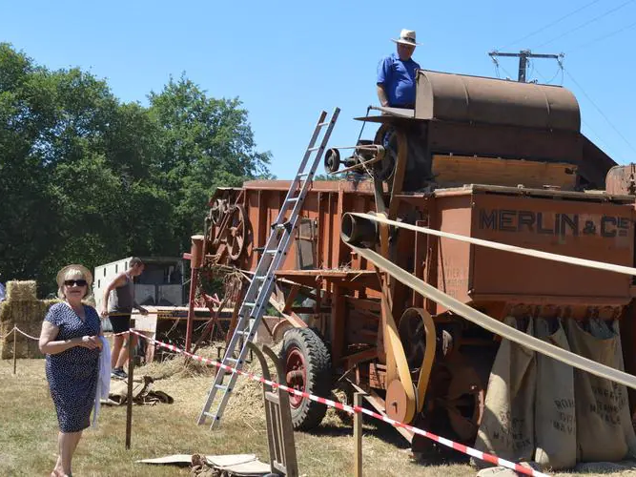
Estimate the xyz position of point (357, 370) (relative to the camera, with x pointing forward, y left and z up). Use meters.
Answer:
(9.10, -0.39, -1.33)

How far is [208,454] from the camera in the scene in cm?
776

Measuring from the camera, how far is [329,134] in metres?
9.83

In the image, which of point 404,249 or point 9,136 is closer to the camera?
point 404,249

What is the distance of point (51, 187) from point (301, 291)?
105ft

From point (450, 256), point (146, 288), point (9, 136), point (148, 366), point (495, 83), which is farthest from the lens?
point (9, 136)

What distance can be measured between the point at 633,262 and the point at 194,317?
29.9ft

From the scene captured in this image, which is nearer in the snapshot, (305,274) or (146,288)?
(305,274)

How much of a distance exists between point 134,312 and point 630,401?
990 cm

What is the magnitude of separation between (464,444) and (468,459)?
14 cm

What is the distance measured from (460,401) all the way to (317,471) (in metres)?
1.51

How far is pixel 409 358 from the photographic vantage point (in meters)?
8.06

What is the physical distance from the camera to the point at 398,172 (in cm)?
824

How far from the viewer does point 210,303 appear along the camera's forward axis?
1540 cm

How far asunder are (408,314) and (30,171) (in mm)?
35798

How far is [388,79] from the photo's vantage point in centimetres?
924

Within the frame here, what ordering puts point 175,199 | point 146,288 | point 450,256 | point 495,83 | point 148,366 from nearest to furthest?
1. point 450,256
2. point 495,83
3. point 148,366
4. point 146,288
5. point 175,199

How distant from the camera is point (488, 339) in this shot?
26.7ft

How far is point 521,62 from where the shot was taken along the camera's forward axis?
1385 inches

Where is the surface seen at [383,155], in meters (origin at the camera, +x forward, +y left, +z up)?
(8.52, -0.62, 0.78)

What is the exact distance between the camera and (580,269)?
7515 mm

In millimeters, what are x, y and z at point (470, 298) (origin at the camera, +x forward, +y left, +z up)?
(7103, -1205, -471)

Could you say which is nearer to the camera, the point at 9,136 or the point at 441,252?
the point at 441,252
